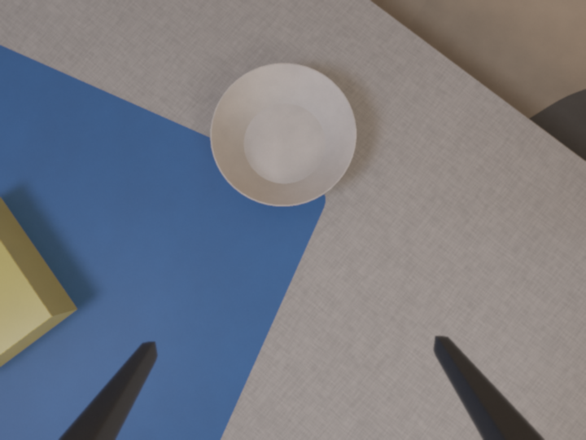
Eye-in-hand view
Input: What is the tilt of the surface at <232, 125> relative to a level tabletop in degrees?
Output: around 50 deg
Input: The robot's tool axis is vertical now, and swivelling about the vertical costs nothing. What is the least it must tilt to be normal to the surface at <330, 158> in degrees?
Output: around 50 deg
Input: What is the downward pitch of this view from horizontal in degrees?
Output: around 86 deg
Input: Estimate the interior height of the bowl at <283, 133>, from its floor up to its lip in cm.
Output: around 2.8cm
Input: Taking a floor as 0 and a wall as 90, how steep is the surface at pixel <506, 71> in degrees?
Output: around 90 deg
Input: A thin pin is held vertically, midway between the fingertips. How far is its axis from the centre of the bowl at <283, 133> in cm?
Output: around 12.8cm
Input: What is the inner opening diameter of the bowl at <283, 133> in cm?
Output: around 12.3cm
